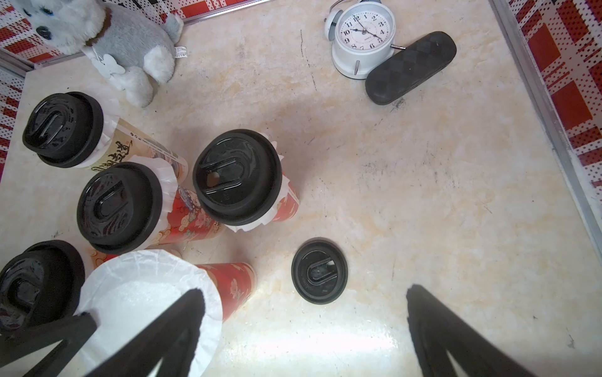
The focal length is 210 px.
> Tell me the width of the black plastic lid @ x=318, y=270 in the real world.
The width of the black plastic lid @ x=318, y=270 is 8.7 centimeters.
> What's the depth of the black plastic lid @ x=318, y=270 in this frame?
The distance between the lens and the black plastic lid @ x=318, y=270 is 32.6 centimeters.
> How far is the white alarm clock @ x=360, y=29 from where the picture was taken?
From the lens, the white alarm clock @ x=360, y=29 is about 37.6 centimeters away.
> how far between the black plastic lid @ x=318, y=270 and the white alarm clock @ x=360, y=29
As the crow flies, the black plastic lid @ x=318, y=270 to the white alarm clock @ x=360, y=29 is 39.3 centimeters.
